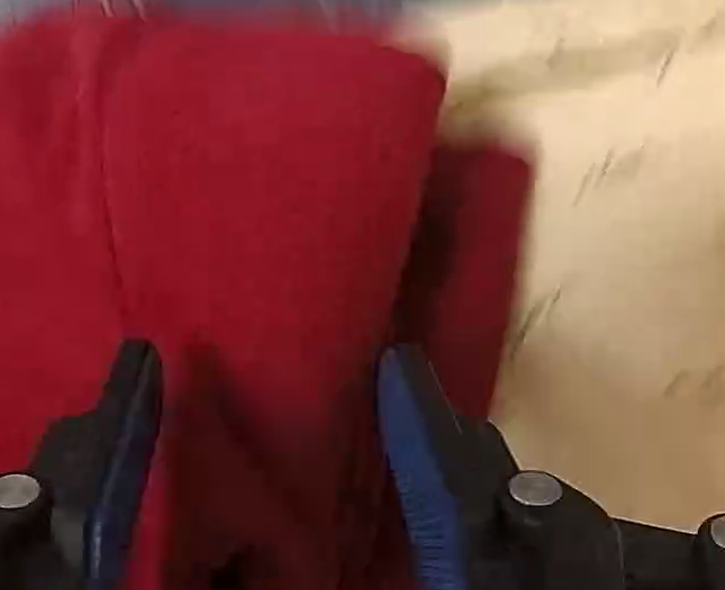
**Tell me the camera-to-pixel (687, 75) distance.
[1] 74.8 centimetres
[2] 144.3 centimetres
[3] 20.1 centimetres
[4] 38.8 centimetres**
3

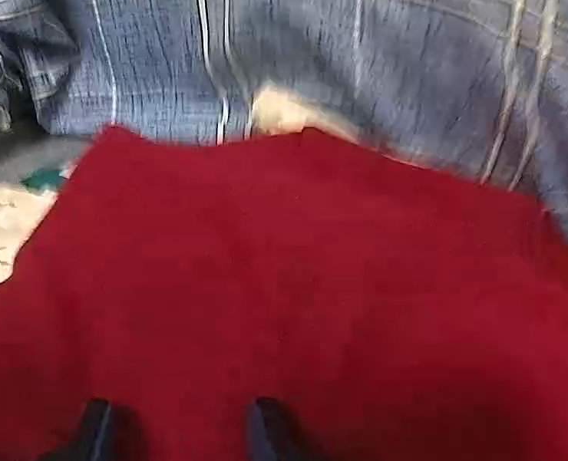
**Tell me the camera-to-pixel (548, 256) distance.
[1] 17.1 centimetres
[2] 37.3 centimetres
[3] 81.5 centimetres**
1

